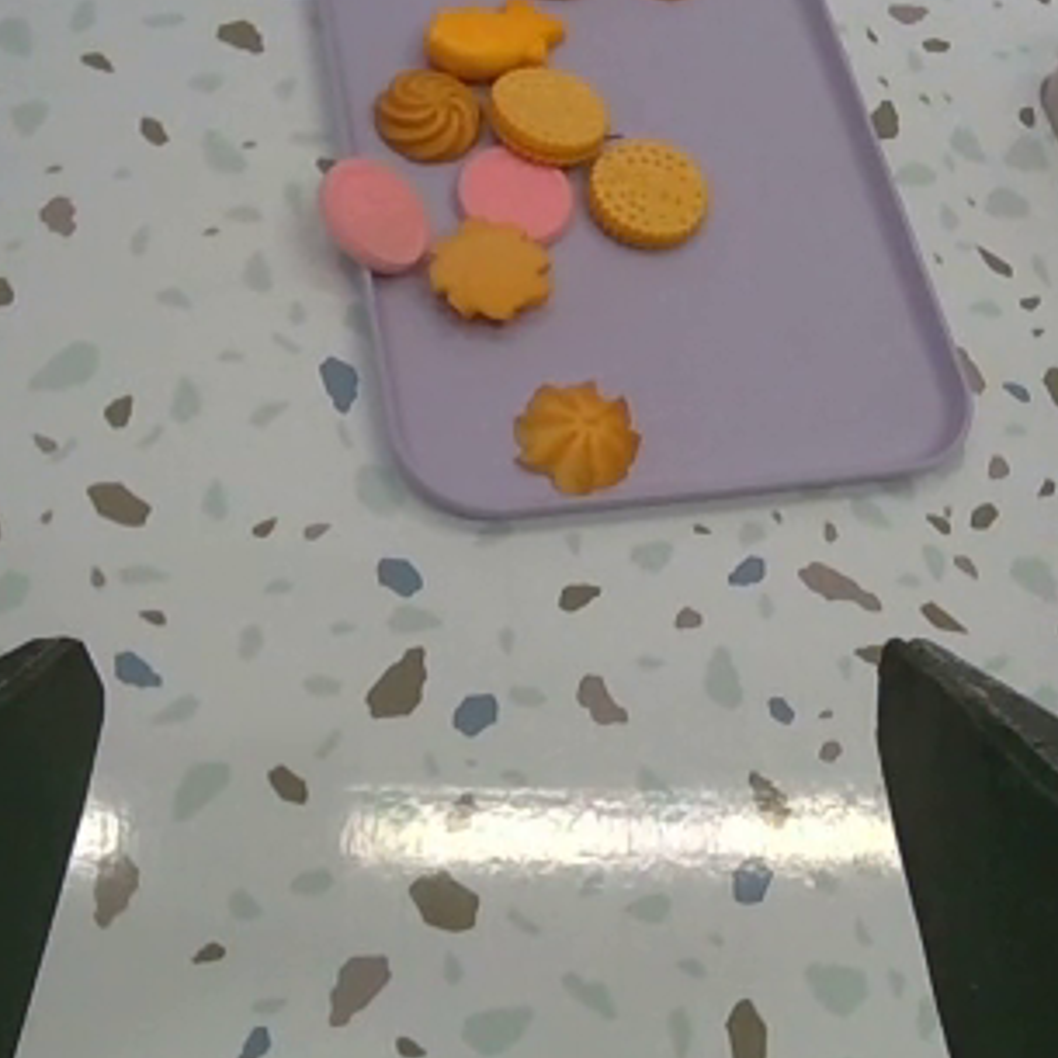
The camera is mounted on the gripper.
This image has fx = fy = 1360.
Width-wise, the cookie at 546,116 comes in at 4.6 cm.
The estimated distance from the lilac tray at 778,352 to the cookie at 546,116 is 12.6 cm.
